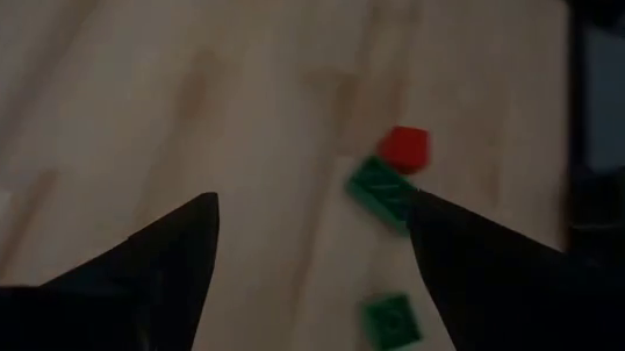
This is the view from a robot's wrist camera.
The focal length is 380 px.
**what's the forward distance to the small red block at <404, 143> from the fingertips along the tool axis
I need it in inches.**
7.0 inches

**Looking at this frame, should the TCP go left to align with the green plastic brick at <389, 322>? True or false?**
False

**From the jaws, how far left or right is the small red block at <404, 143>? I need it in inches.**
3.3 inches to the right

**How deep is the green plastic brick at <389, 322> relative to the fingertips, in the gripper's pointing direction? I need it in inches.**
4.1 inches

